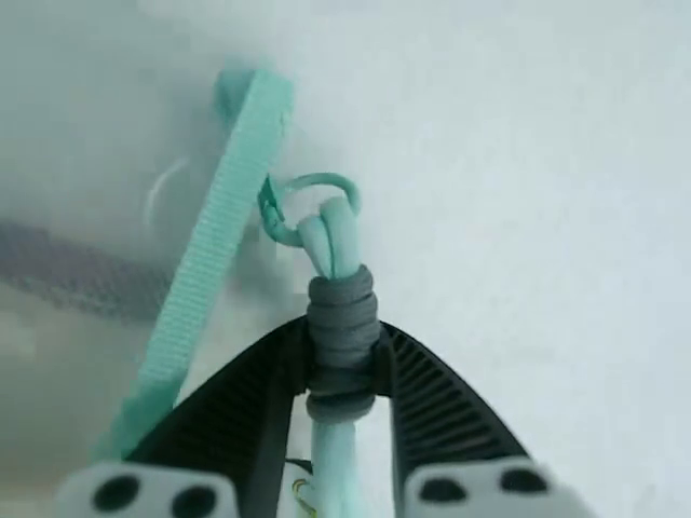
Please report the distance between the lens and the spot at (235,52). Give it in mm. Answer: around 138 mm
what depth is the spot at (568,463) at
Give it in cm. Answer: around 19.0 cm
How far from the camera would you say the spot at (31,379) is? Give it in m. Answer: around 0.133 m
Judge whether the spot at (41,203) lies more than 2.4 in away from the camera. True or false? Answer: true
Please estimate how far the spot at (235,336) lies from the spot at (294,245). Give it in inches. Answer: around 1.5 in
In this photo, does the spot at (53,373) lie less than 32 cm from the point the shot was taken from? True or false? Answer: true
